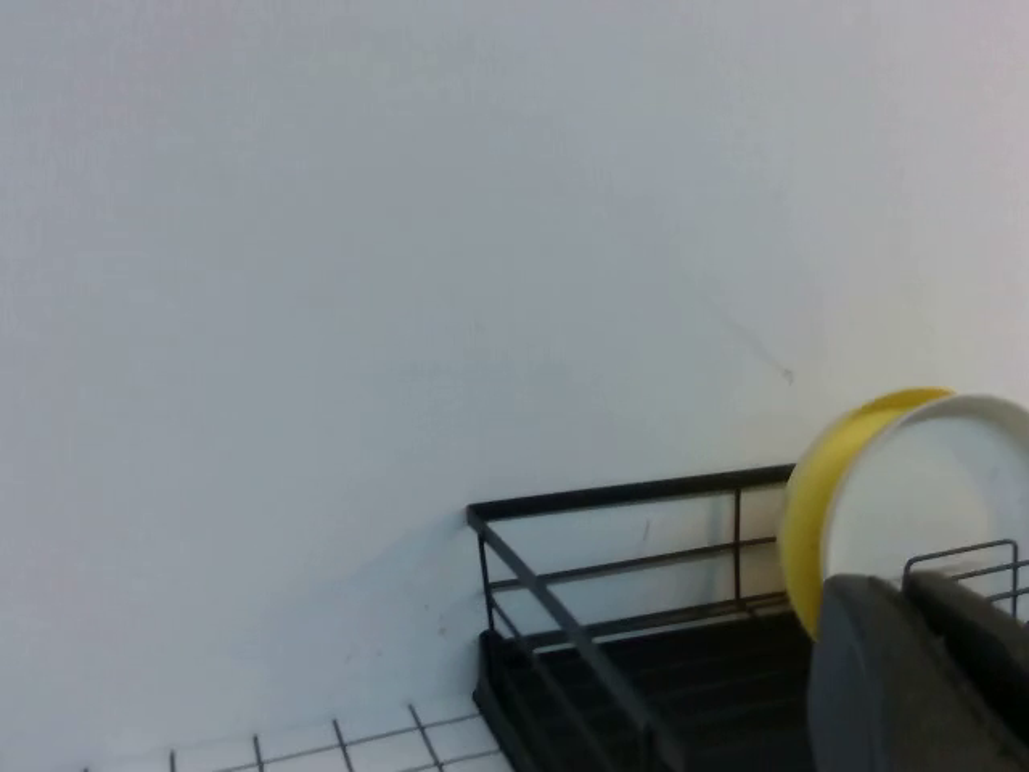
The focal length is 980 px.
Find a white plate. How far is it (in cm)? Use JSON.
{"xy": [938, 483], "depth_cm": 61.9}
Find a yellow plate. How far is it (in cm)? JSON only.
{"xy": [830, 454], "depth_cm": 59.9}
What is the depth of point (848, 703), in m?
0.102
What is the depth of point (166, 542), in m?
0.571
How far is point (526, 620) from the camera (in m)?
0.660
